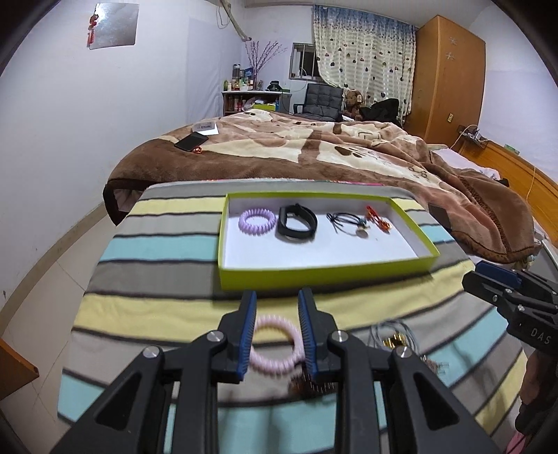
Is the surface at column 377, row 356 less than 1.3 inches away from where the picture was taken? Nope.
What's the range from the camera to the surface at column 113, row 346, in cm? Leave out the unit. 13.7
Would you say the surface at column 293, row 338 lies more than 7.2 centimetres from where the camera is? Yep.
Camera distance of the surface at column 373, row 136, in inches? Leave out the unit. 44.5
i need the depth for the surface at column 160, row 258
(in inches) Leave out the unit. 9.1
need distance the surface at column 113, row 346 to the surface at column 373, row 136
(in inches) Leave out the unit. 57.3
